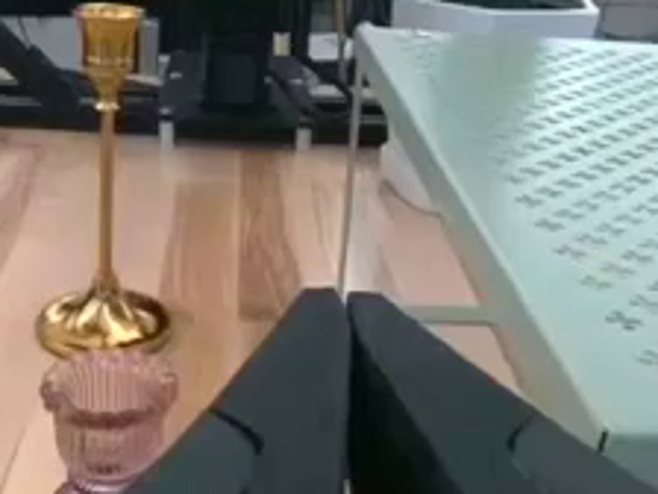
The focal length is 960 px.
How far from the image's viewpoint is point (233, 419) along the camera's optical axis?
7.3 cm

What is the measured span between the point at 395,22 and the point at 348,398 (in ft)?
1.847

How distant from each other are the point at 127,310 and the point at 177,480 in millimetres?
416

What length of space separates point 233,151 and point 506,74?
0.368m

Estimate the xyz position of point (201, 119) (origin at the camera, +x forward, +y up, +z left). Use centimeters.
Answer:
(72.5, 9.8, 9.9)

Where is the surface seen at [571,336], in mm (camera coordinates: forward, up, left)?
(190, -17, -46)

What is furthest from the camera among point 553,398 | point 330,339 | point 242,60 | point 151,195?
point 242,60

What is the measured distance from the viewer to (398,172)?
0.674 meters

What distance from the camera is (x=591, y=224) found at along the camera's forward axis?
0.245 meters

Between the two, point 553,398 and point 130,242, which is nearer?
point 553,398

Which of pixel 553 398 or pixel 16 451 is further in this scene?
pixel 16 451

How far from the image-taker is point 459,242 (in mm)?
250

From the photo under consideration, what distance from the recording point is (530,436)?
0.236 feet

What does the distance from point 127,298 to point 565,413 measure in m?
0.349

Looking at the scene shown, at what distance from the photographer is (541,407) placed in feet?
0.605

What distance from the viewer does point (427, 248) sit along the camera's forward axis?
591 millimetres

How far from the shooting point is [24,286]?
0.498m

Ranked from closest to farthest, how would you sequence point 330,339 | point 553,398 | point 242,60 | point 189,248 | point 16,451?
1. point 330,339
2. point 553,398
3. point 16,451
4. point 189,248
5. point 242,60

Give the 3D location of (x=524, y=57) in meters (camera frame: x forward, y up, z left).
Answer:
(0.420, 0.083, -0.085)

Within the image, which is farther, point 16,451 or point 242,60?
point 242,60

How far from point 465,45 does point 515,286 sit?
242 mm

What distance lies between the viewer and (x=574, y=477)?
0.217 ft
